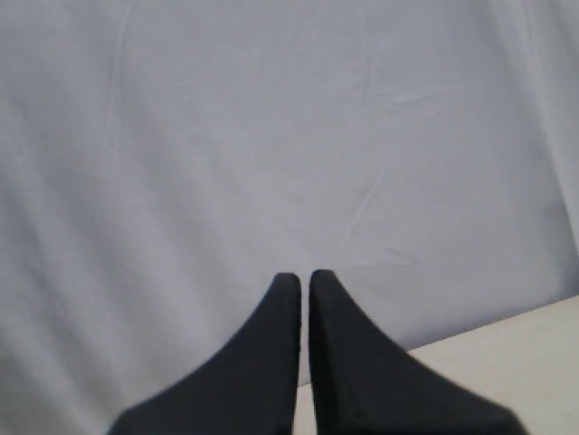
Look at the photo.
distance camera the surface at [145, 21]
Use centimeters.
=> 68.9 centimeters
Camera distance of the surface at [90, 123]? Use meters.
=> 0.717 meters
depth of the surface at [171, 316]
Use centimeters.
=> 73.0 centimeters
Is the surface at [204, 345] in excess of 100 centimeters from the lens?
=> no
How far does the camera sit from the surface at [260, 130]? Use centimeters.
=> 69.1 centimeters
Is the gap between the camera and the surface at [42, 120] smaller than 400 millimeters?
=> no
